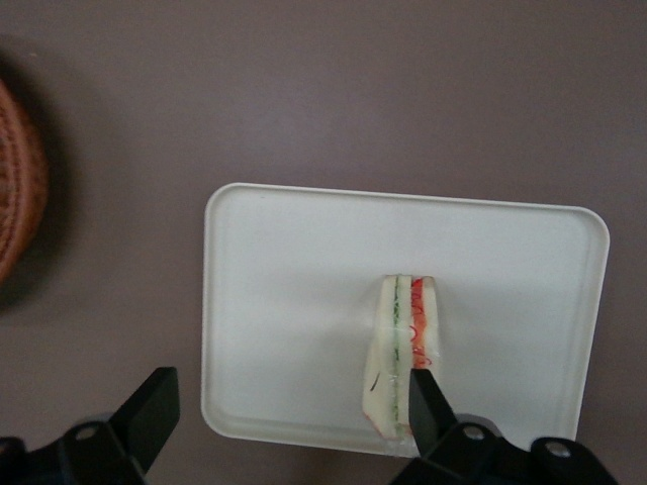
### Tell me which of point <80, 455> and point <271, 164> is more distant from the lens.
point <271, 164>

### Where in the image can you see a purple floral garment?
not in the image

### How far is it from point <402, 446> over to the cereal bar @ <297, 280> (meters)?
not in frame

